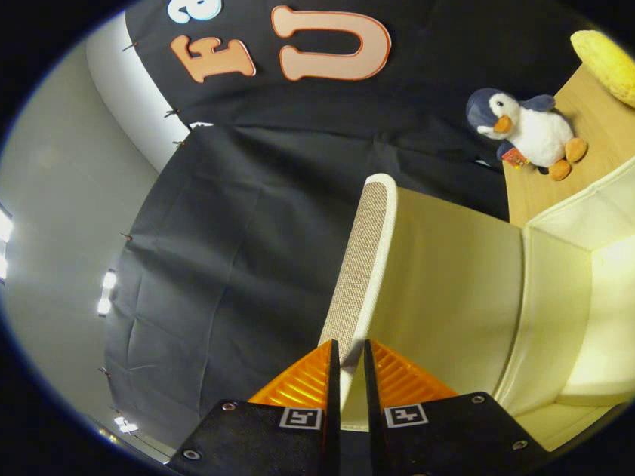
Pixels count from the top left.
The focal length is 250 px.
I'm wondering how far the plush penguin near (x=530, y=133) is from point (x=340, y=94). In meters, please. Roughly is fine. 0.62
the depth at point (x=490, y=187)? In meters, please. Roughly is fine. 0.73
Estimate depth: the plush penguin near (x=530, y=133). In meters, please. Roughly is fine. 0.26
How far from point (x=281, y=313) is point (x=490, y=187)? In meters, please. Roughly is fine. 0.91
